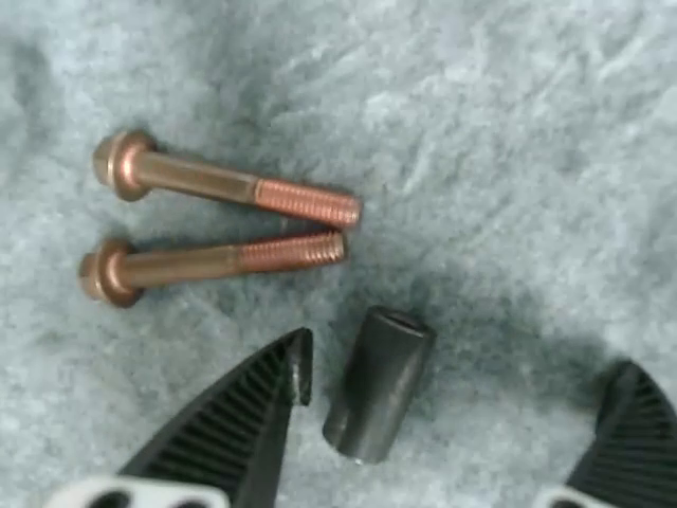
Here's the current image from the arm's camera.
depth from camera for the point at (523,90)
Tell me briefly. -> Maybe 4.6 inches.
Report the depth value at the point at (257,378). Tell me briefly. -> That's 4.1 inches.
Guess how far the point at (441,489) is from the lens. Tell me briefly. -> 4.9 inches, roughly.
